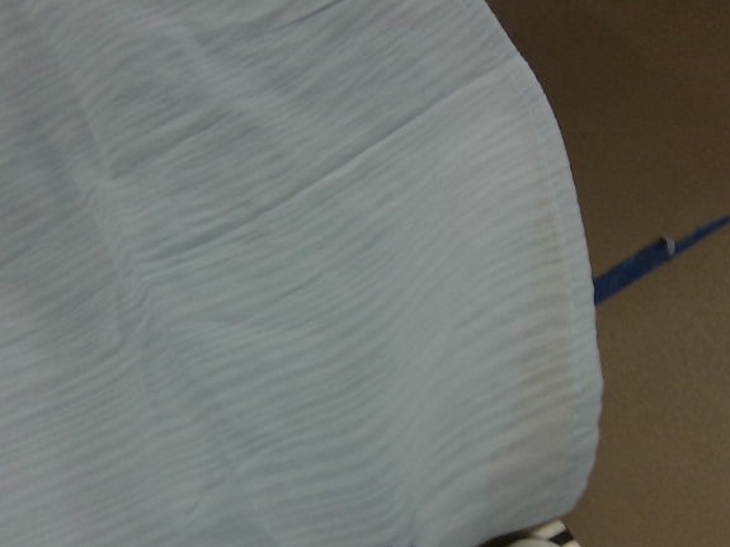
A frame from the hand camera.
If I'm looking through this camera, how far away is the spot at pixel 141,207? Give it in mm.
243 millimetres
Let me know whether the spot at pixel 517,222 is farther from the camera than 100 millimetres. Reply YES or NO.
YES
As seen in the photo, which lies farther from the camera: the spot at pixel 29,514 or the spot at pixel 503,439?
the spot at pixel 29,514
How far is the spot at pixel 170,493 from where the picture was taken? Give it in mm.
251 millimetres
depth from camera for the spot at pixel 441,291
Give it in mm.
226 millimetres
